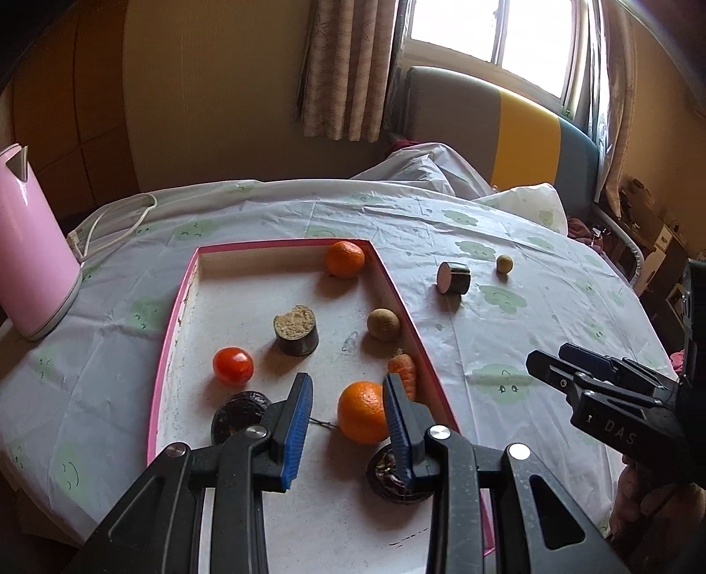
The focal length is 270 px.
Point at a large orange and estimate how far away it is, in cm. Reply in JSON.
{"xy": [362, 411], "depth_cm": 14.8}
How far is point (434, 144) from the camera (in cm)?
69.2
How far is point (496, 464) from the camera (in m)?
0.06
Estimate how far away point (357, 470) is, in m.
0.15
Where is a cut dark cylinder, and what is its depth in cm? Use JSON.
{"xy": [295, 330], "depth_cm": 19.6}
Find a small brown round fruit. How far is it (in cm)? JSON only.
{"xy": [384, 324], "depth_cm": 21.6}
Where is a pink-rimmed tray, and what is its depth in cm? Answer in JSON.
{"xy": [174, 319], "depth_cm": 18.2}
